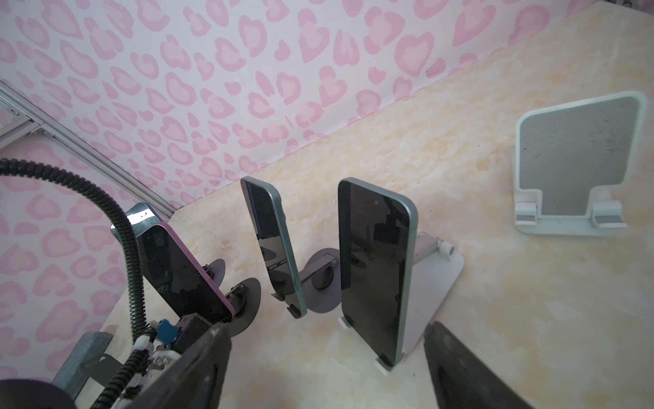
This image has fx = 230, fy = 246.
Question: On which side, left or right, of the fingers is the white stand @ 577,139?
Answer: Right.

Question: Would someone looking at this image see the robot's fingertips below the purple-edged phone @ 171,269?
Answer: Yes.

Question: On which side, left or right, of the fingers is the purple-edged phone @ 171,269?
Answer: Left.

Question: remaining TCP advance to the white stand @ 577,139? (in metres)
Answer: About 0.110 m, forward only.

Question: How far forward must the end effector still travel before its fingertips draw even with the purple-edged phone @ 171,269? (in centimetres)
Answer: Roughly 15.9 cm.

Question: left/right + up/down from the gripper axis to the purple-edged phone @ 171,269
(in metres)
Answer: Move 0.187 m left and 0.105 m down.

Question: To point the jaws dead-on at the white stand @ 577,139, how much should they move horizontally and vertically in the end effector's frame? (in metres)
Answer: You'd move 0.192 m right and 0.052 m up.

